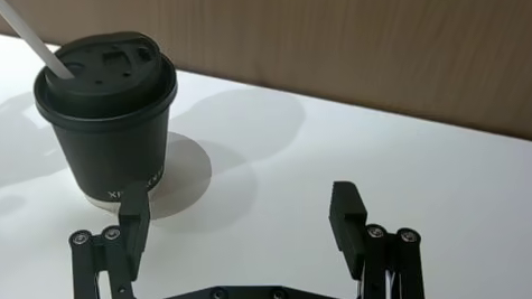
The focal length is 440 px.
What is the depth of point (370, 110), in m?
0.430
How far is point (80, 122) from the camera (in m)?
0.248
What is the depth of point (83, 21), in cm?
47.0
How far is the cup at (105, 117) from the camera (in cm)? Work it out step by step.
True size ≈ 8.1 cm
Opposite edges: (59, 143), (176, 80)
Size in the image = √((176 − 59)² + (143 − 80)²) = 133 px
Depth = focal length × true size ÷ size in the image = 440 × 8.1 ÷ 133 = 26.8 cm
